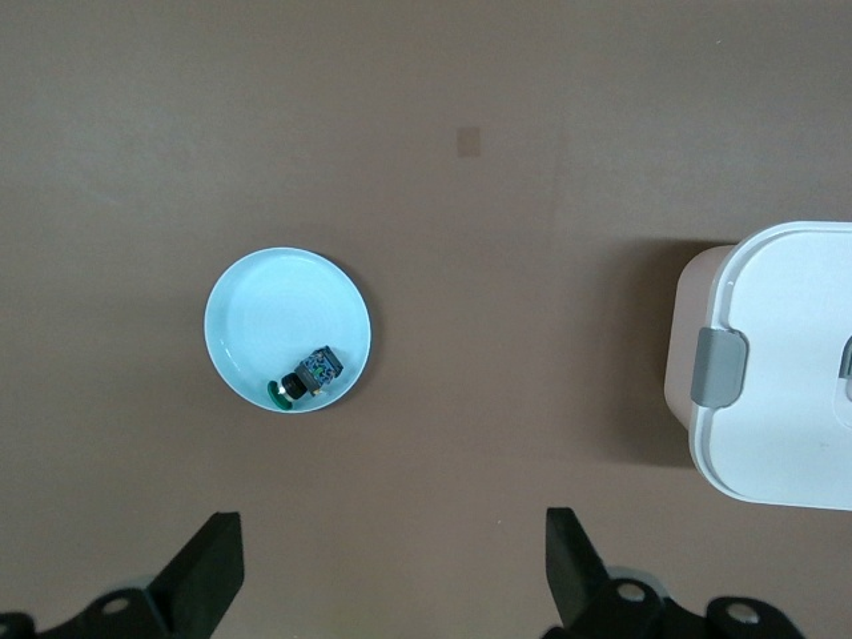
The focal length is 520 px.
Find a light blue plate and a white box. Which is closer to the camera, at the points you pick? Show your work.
Light blue plate: at (273, 313), depth ≈ 57.5 cm
White box: at (786, 333), depth ≈ 40.1 cm
Compare the depths: 40.1 < 57.5
Answer: white box
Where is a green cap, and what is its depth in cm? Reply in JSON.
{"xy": [280, 396], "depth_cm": 56.5}
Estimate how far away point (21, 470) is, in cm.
63.0
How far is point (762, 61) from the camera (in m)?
0.508
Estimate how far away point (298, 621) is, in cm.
64.8
